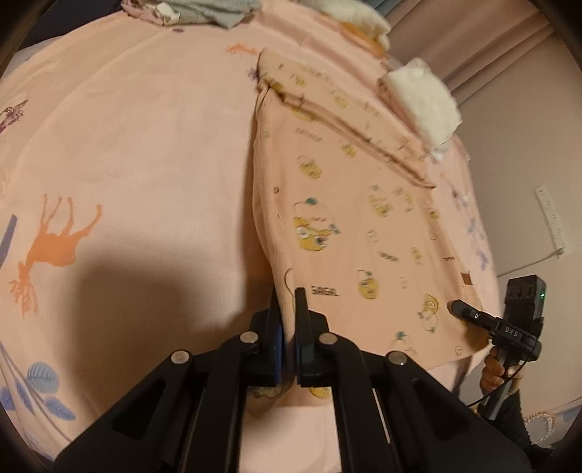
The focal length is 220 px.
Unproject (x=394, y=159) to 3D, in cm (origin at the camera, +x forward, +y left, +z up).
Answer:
(32.1, -16.7, 12.9)

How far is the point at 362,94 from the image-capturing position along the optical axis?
0.428 m

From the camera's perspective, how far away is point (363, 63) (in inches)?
17.26

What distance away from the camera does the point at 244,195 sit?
0.151 m

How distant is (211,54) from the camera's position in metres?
0.210

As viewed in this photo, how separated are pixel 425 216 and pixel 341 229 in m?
0.204

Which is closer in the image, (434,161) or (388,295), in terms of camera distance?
(388,295)

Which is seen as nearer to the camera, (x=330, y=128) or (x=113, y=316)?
(x=113, y=316)

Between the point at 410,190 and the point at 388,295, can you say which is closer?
the point at 388,295

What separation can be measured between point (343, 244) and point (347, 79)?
0.474 metres

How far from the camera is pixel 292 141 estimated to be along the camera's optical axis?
20.1cm

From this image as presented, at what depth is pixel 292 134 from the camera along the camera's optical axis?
20.7 centimetres

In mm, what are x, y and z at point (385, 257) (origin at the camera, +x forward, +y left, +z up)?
(200, -90, -17)

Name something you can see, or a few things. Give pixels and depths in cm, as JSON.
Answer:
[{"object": "pink bed sheet", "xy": [126, 145], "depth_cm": 11.5}, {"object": "folded white cloth", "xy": [421, 99], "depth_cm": 44.7}, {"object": "peach baby garment", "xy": [363, 218], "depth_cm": 20.6}]

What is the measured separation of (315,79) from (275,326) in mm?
370

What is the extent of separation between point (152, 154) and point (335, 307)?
16.4 centimetres

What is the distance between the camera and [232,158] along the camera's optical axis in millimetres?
158

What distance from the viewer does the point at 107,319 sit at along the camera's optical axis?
7.7 centimetres
